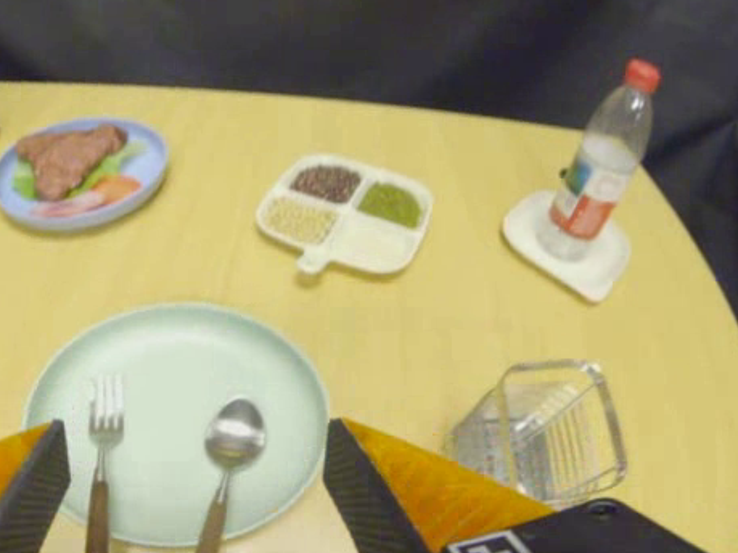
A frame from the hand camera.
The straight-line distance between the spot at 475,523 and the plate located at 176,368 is 0.299 m.
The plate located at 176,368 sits 0.351 m from the camera.
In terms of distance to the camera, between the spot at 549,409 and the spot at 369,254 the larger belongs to the spot at 369,254.
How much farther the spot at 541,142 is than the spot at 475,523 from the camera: 0.621 m.
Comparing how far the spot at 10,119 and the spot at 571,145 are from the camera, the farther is the spot at 571,145.
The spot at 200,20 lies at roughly 0.698 m from the camera.
